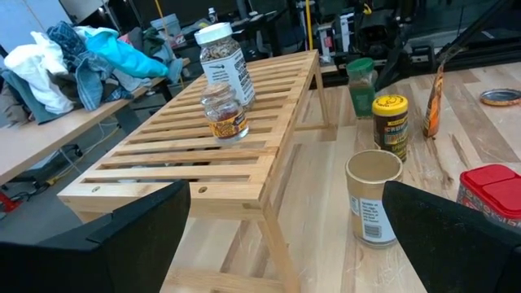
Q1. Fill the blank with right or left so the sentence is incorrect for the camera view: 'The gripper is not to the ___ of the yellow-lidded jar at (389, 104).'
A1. Left.

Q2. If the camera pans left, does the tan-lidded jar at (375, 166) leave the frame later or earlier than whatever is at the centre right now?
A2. Earlier.

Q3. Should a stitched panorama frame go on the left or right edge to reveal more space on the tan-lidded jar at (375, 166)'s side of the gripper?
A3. Right.

